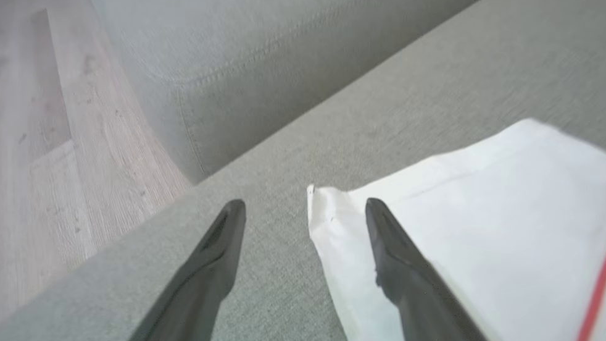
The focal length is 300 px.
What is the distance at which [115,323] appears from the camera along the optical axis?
0.145 metres

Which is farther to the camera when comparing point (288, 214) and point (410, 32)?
point (410, 32)

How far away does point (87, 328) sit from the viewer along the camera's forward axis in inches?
5.83

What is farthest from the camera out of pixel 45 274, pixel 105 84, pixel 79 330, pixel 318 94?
pixel 105 84

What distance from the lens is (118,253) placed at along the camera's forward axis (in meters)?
0.174

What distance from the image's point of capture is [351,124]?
194 millimetres

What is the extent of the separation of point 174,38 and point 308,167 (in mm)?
277

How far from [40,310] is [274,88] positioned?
287 mm

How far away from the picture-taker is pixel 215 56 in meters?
0.336

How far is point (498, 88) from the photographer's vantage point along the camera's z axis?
0.184m

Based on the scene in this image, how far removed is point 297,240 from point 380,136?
8.0 cm

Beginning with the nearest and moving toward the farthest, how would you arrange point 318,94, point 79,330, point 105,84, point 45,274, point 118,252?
point 79,330, point 118,252, point 318,94, point 45,274, point 105,84

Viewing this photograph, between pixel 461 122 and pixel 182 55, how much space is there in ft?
0.985

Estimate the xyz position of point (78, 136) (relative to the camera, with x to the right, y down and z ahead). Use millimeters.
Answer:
(-626, -94, 835)

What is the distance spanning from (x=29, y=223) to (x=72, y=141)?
0.813 ft

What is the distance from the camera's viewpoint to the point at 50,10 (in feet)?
4.737

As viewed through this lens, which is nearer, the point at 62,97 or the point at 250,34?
the point at 250,34

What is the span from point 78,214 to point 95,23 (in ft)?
3.164

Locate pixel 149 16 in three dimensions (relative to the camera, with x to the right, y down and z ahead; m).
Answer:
(-0.199, -0.200, 0.395)

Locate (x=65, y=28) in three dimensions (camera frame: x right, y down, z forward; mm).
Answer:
(-1013, -607, 1279)

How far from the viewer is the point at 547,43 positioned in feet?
0.659

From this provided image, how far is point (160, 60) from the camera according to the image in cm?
35.2

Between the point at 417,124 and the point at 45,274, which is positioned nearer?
the point at 417,124
